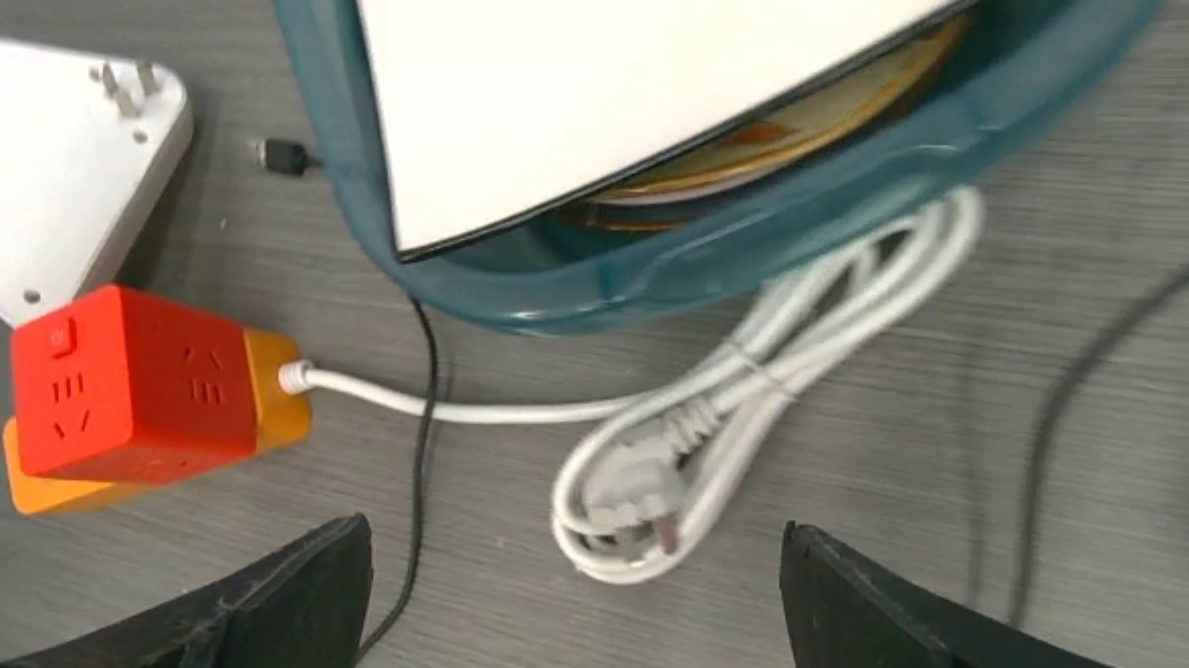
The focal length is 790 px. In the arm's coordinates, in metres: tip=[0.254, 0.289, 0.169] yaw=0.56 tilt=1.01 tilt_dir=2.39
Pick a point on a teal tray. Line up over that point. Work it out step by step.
Teal tray: pixel (1062, 23)
Where the gripper would land: (733, 530)
Error right in the image ≈ 0.095 m
Error up in the image ≈ 0.118 m
Image right, in the arm's axes = (cos(yaw), sin(yaw)) = (cos(0.56), sin(0.56)) = (0.847, 0.531)
Image up, in the arm's axes = (-sin(yaw), cos(yaw)) = (-0.531, 0.847)
Move = error right · image right + error up · image up = 0.095 · (0.847, 0.531) + 0.118 · (-0.531, 0.847) = (0.018, 0.150) m
New position = tip + move = (0.254, 0.289) + (0.018, 0.150) = (0.272, 0.439) m
Distance to move = √(0.018² + 0.150²) = 0.151 m
Lined up before the move (within 0.02 m)? 0.151 ≥ 0.02, so no
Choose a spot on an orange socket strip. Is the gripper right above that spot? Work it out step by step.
Orange socket strip: pixel (144, 392)
Where the gripper would land: (733, 530)
Error right in the image ≈ -0.188 m
Error up in the image ≈ 0.047 m
Image right, in the arm's axes = (cos(yaw), sin(yaw)) = (cos(0.56), sin(0.56)) = (0.847, 0.531)
Image up, in the arm's axes = (-sin(yaw), cos(yaw)) = (-0.531, 0.847)
Move = error right · image right + error up · image up = -0.188 · (0.847, 0.531) + 0.047 · (-0.531, 0.847) = (-0.184, -0.060) m
New position = tip + move = (0.254, 0.289) + (-0.184, -0.060) = (0.070, 0.229) m
Distance to move = √((-0.184)² + (-0.060)²) = 0.194 m
Lined up (within 0.02 m)? 0.194 ≥ 0.02, so no
